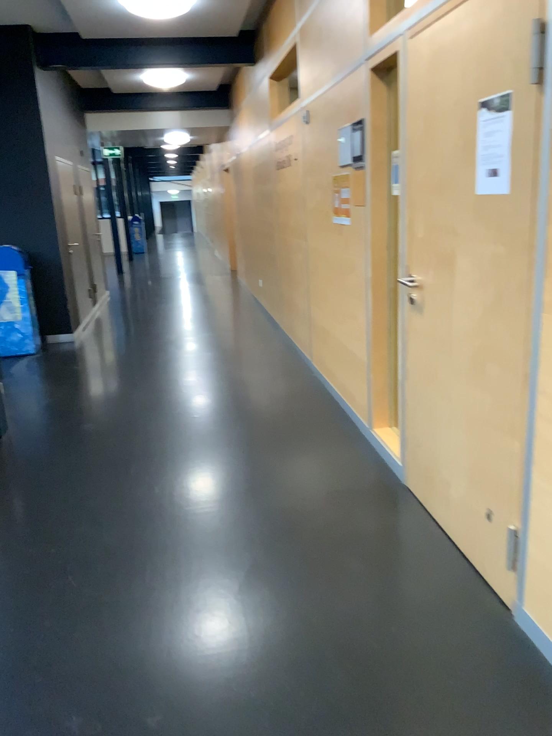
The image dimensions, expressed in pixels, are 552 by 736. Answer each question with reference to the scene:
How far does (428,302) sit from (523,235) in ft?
2.57

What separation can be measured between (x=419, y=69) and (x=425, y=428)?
1.49 metres

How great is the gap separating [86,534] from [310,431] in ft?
5.02

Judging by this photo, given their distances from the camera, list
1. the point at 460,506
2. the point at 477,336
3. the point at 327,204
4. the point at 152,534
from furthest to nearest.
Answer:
the point at 327,204 → the point at 152,534 → the point at 460,506 → the point at 477,336

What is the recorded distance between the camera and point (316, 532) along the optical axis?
268 cm

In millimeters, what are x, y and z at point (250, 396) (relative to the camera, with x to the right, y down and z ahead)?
(-180, 269, 4465)

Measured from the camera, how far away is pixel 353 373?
3.78 m

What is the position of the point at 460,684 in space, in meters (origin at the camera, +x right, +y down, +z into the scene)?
(0.55, 0.96, 1.81)

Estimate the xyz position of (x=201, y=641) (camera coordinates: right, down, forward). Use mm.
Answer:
(-246, 939, 2039)

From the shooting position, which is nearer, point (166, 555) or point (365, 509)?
point (166, 555)

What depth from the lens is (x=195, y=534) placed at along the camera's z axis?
8.84 ft

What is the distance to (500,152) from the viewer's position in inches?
74.1

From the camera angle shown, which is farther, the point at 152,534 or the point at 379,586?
the point at 152,534

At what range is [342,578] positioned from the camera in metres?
2.35

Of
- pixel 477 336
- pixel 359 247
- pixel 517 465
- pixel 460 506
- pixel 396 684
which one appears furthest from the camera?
pixel 359 247

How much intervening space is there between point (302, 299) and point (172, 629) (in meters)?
3.27

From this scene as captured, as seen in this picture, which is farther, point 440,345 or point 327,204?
point 327,204

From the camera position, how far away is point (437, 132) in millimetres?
2311

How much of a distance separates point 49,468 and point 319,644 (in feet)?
6.72

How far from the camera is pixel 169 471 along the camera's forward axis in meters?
3.33

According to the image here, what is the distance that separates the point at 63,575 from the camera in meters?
2.46

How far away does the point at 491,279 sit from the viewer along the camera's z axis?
6.61 feet

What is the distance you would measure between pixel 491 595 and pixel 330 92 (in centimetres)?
290
